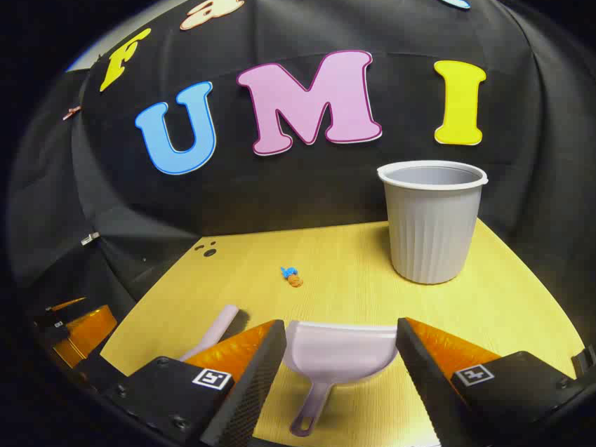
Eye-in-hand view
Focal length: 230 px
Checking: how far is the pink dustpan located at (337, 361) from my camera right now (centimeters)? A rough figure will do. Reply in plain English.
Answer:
The camera sees the pink dustpan located at (337, 361) at a depth of 31 cm.
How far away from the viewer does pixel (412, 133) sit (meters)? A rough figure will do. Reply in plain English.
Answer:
Pixel (412, 133) has a depth from the camera of 0.51 m.
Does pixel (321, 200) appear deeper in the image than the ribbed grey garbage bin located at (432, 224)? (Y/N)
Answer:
Y.
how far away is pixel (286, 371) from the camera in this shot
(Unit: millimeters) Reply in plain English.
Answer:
The estimated depth of pixel (286, 371) from the camera is 312 mm.
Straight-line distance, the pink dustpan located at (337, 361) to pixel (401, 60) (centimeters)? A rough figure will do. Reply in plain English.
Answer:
Between the pink dustpan located at (337, 361) and pixel (401, 60), the distance is 78 cm.
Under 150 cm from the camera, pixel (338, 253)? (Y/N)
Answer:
Y.
